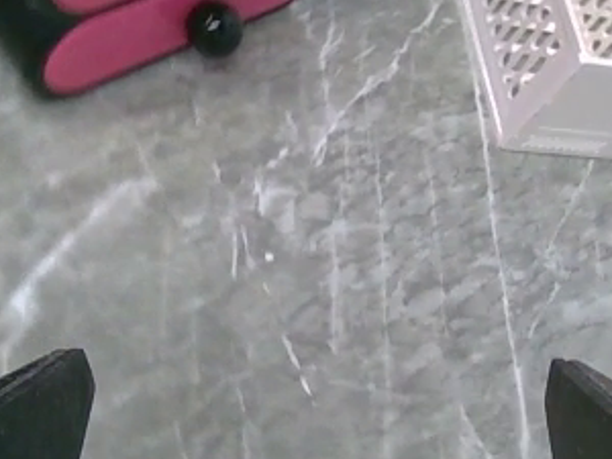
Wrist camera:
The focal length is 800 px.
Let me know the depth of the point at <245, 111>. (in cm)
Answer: 45cm.
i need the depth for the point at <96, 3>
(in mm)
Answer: 361mm.
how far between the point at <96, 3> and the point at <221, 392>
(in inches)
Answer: 7in.
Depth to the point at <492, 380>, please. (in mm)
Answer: 424mm.
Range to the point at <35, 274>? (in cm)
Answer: 37cm.
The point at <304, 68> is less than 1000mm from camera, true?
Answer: Yes.
